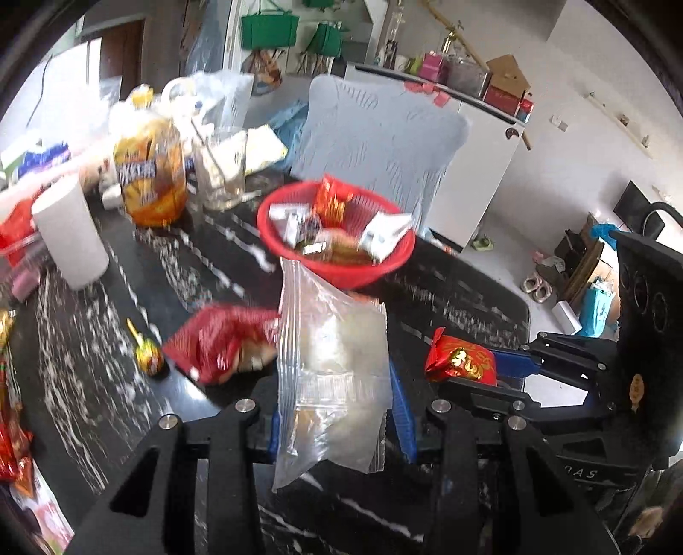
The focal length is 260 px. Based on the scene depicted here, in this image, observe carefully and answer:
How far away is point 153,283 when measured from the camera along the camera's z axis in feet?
0.810

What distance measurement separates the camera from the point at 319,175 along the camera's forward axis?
0.656m

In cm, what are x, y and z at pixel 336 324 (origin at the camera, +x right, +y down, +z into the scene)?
(-0.1, 1.3, 9.6)

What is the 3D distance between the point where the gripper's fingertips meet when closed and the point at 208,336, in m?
0.094

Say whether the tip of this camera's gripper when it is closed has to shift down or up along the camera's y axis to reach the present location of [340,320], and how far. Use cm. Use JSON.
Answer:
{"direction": "up", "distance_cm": 2.3}

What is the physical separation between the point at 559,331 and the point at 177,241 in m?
2.114

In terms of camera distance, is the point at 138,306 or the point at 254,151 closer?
the point at 138,306

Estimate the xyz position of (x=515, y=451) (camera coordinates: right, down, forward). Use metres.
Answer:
(0.049, 0.045, 0.050)

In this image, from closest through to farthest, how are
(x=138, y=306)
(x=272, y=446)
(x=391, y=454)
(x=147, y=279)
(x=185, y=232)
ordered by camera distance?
1. (x=272, y=446)
2. (x=391, y=454)
3. (x=138, y=306)
4. (x=147, y=279)
5. (x=185, y=232)

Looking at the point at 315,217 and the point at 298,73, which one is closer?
the point at 315,217

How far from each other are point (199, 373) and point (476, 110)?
5.340ft

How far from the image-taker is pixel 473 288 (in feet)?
1.102

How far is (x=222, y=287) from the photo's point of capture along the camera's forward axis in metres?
0.263

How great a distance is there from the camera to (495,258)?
69.64 inches

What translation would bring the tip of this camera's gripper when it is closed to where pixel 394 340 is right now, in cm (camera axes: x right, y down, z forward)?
(5.5, 1.7, 12.8)

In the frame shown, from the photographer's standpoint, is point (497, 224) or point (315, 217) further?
point (497, 224)

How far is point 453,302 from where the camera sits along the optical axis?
31.0cm

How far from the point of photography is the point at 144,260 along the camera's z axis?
26.5 cm

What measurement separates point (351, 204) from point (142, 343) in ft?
0.998

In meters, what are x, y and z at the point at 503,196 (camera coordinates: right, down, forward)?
(1.611, -0.911, 2.107)

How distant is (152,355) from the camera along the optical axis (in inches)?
6.79

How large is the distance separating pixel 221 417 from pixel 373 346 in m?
0.060

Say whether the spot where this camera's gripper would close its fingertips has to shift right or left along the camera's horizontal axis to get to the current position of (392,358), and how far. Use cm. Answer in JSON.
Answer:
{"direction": "right", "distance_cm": 2.2}

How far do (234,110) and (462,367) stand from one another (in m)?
0.678

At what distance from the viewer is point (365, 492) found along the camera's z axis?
0.515 feet

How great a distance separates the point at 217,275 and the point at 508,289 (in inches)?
16.32

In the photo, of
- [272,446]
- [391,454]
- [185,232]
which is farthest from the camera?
[185,232]
